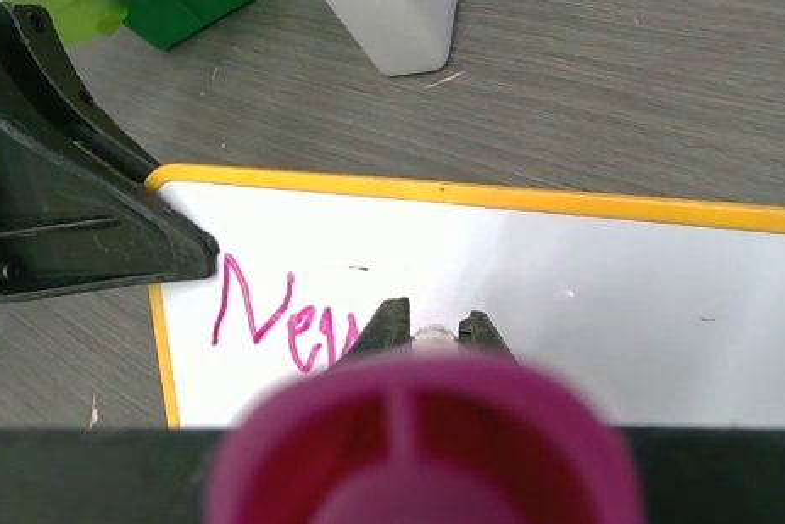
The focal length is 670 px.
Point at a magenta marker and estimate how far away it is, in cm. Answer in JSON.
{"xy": [441, 502], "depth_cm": 4.2}
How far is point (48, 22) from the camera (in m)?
0.252
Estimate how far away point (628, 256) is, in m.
0.168
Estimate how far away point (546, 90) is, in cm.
36.5
